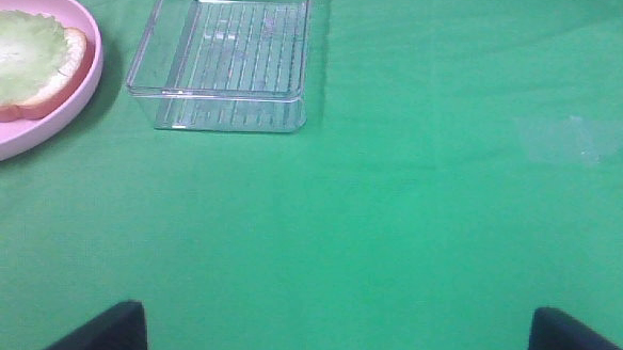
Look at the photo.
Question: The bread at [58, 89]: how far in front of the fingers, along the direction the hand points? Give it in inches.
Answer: It's 13.1 inches.

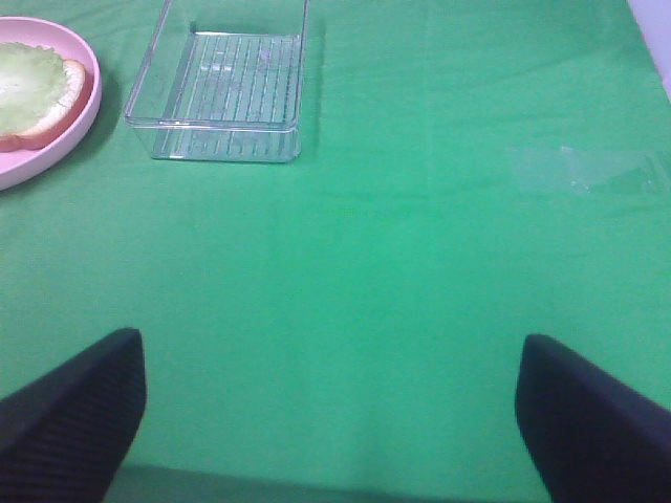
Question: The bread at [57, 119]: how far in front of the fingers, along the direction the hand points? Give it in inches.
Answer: It's 13.1 inches.

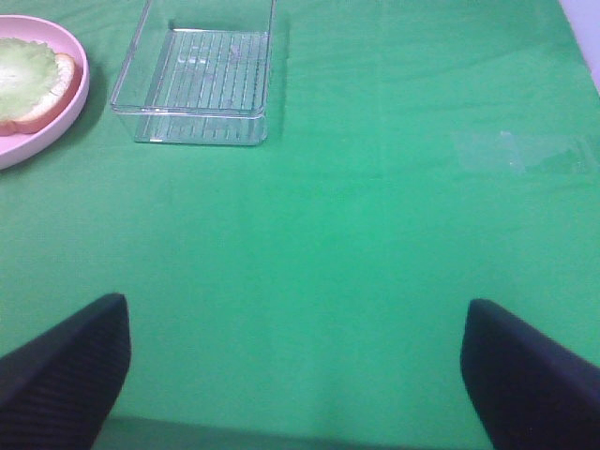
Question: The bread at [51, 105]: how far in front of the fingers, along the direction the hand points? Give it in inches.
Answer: It's 13.1 inches.

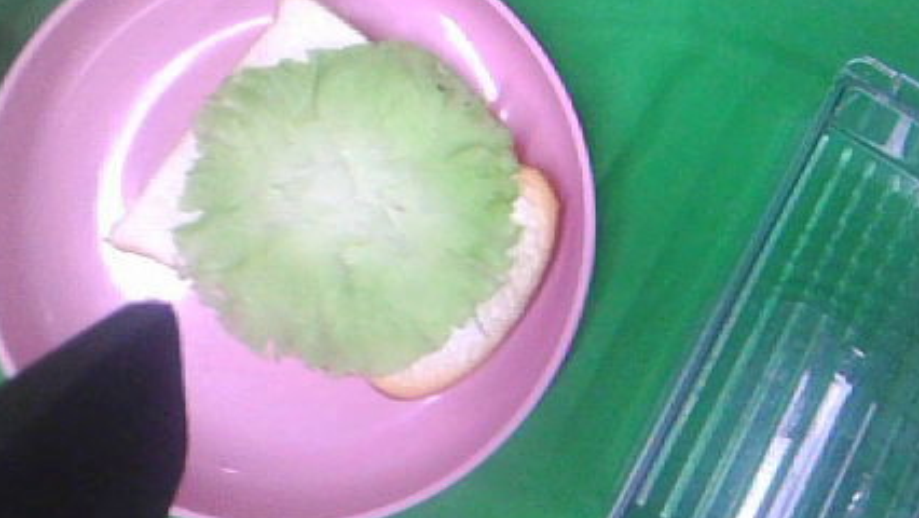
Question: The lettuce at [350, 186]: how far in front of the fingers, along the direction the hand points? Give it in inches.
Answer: It's 9.2 inches.

